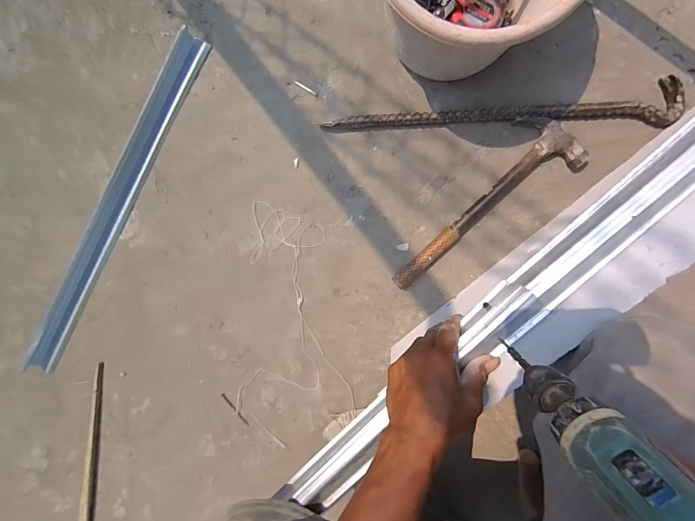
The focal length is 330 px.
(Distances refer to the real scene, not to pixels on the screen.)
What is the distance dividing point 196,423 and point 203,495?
0.487 ft

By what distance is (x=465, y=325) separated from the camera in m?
0.369

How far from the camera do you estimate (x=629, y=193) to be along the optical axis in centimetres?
32.8

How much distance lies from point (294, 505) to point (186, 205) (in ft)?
1.605

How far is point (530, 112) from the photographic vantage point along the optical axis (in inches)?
19.59

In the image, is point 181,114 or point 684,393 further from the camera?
point 181,114

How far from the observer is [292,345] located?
0.591 metres

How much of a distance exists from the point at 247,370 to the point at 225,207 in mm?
298

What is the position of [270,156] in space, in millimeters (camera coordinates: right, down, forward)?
(-134, -180, 570)

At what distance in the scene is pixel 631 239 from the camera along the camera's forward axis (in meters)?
0.325

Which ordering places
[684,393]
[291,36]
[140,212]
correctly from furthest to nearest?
[140,212] > [291,36] > [684,393]

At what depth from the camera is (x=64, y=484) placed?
683 mm

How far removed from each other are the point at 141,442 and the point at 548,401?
0.743m

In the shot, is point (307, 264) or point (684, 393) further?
point (307, 264)

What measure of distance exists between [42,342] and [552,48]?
1020mm

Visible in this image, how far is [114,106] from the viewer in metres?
0.595

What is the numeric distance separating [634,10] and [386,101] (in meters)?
0.382

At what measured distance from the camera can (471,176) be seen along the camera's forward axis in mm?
537

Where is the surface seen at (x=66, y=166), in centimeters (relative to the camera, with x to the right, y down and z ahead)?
(-51.5, -17.3, 60.2)

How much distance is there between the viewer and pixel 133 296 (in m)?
0.614

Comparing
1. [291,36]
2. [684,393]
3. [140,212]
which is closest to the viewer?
[684,393]

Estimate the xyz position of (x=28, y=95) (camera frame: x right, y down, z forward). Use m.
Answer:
(-0.590, -0.305, 0.609)
